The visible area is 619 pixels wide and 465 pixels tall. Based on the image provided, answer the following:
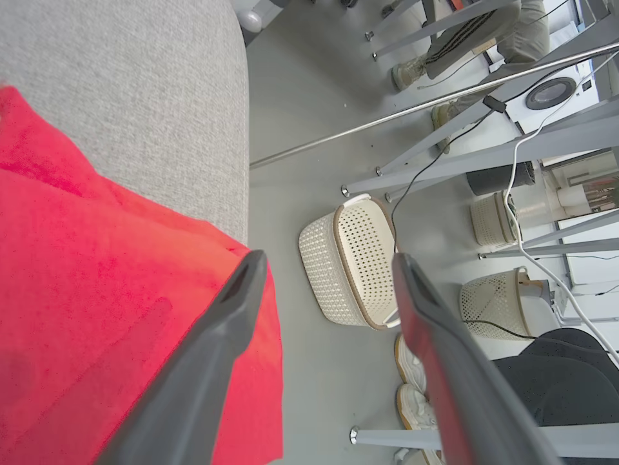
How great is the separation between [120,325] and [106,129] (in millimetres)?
113

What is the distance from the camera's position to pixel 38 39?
166 millimetres

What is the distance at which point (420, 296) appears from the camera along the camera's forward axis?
0.278 ft

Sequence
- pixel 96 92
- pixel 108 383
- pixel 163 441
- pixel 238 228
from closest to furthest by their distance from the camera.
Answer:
pixel 163 441, pixel 108 383, pixel 96 92, pixel 238 228

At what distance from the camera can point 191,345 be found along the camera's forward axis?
0.235 feet

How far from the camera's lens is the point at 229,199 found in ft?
0.824

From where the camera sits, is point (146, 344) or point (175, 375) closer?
point (175, 375)

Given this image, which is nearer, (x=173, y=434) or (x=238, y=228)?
(x=173, y=434)

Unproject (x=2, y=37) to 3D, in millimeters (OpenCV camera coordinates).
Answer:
(-156, -99, 153)

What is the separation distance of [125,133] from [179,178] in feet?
0.135

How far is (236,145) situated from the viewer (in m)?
0.271

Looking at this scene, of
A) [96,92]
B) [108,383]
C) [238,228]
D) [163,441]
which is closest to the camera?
[163,441]

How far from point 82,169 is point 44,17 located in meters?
0.099

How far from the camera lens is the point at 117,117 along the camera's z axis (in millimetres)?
190

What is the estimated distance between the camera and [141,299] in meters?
0.164

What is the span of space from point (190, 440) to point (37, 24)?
22.6 centimetres

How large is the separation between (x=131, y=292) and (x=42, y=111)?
0.344 feet

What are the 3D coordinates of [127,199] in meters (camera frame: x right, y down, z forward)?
(-0.100, -0.018, 0.174)

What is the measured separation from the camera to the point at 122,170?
187 mm

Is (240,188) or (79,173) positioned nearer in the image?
(79,173)

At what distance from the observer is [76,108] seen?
174 millimetres

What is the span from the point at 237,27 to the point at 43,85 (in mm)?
210

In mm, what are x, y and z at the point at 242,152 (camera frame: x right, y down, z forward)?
(-59, -70, 275)
